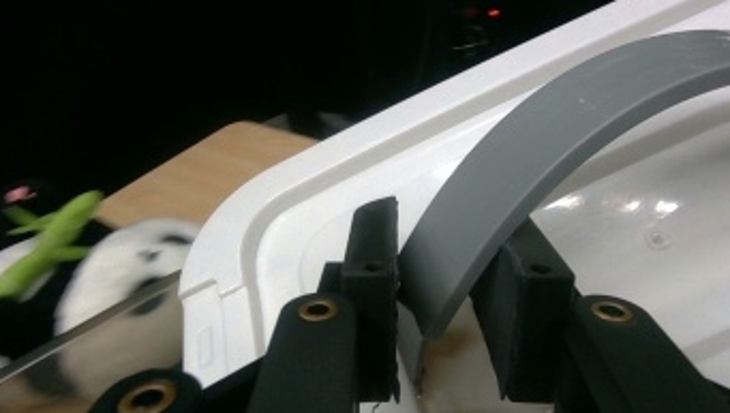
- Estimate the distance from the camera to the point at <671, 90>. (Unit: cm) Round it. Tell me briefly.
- Somewhere near 7 cm.
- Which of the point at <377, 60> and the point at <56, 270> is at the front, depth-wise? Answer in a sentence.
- The point at <56, 270> is nearer the lens.
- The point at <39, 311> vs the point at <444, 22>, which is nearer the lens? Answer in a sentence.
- It's the point at <39, 311>.
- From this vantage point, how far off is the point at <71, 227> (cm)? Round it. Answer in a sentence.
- That's 33 cm.
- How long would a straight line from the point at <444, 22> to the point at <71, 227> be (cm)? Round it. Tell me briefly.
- Somewhere around 141 cm.
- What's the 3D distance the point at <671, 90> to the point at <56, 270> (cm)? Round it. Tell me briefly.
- Around 37 cm, point to point.
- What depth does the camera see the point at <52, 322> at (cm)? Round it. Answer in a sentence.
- I'd estimate 31 cm.
